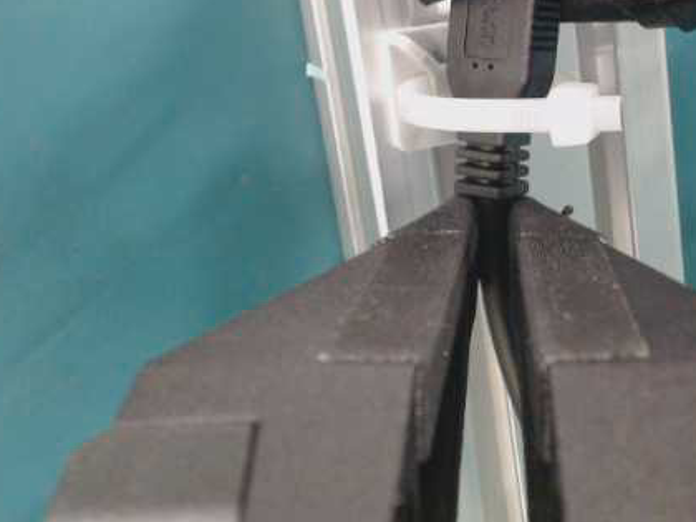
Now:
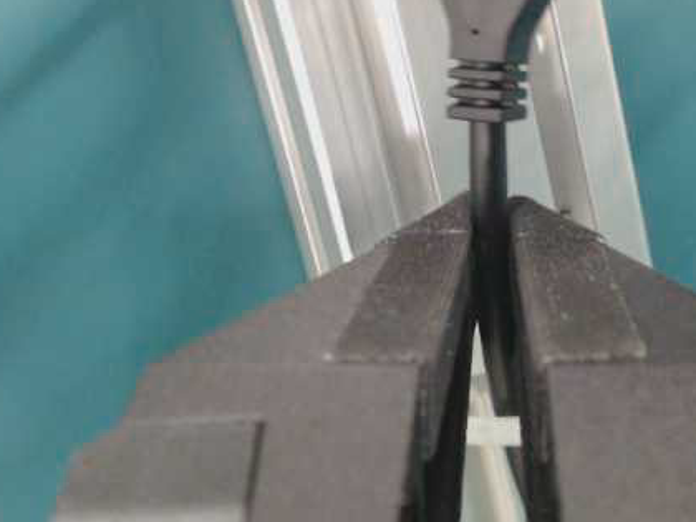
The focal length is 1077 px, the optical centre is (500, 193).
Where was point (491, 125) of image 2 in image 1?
moved
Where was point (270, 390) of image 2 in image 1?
on the gripper
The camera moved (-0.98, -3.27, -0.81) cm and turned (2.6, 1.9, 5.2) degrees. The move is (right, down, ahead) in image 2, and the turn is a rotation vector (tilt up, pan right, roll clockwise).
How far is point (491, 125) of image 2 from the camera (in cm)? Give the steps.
In image 1: it moved, so can't triangulate
Estimated depth ≈ 15.2 cm
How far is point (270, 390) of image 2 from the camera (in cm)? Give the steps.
In image 1: it moves with the camera, so can't triangulate
Estimated depth ≈ 8.0 cm
